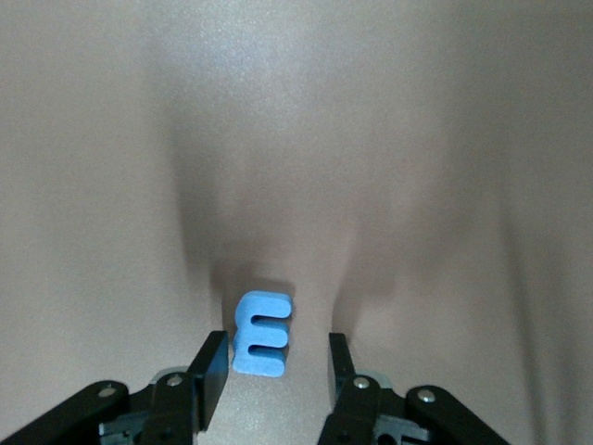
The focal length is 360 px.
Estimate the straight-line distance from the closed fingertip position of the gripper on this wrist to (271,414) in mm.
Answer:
26

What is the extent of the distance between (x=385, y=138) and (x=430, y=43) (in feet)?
0.134

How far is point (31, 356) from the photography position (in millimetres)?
169

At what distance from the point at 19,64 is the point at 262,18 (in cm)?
10.4

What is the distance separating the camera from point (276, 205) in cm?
15.4

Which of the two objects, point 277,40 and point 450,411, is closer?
point 450,411

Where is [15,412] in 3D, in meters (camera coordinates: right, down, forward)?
(-0.138, 0.090, 0.173)

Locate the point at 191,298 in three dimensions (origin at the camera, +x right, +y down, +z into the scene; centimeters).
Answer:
(-4.8, 3.2, 16.1)

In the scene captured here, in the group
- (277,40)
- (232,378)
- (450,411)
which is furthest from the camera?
(232,378)

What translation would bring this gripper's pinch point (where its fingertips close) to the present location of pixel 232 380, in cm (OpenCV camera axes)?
(-2.1, 0.9, 0.1)

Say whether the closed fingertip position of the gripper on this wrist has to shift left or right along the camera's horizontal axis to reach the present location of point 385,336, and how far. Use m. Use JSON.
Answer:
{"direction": "right", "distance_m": 0.049}

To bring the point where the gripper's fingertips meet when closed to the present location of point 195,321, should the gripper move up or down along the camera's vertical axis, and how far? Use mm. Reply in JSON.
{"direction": "up", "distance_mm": 19}

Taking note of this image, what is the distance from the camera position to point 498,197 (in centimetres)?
14.9

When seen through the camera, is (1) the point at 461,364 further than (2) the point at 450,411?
Yes

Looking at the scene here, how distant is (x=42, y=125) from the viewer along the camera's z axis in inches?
6.05

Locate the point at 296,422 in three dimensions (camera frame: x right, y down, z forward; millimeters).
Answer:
(-2, 92, 167)

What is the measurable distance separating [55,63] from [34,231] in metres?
0.073

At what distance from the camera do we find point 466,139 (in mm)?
146

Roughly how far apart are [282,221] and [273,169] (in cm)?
2.2

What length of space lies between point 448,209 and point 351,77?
6.8 centimetres

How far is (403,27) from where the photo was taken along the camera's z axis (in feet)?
0.465

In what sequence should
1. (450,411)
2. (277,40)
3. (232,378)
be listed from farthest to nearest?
(232,378) > (277,40) > (450,411)

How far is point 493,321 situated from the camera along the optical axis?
0.156 meters

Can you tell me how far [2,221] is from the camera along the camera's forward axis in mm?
160

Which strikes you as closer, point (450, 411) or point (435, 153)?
point (450, 411)

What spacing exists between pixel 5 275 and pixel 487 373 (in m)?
0.224

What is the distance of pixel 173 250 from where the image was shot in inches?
6.24
